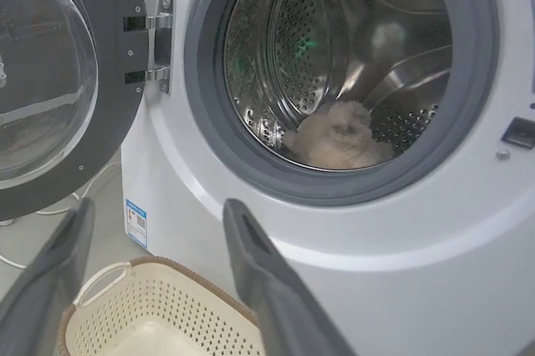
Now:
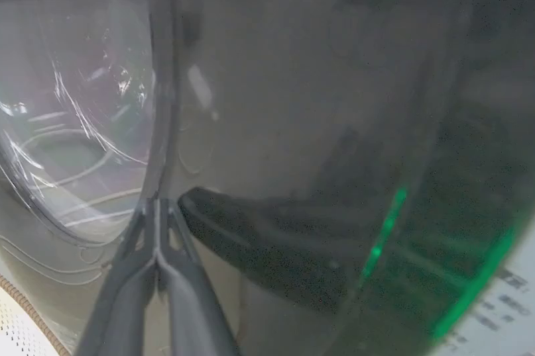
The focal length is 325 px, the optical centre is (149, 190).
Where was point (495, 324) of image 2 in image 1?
out of view
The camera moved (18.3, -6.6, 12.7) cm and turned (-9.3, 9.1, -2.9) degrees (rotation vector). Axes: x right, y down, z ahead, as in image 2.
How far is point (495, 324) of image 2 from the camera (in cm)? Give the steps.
In image 1: out of view, so can't triangulate
Depth ≈ 11.3 cm
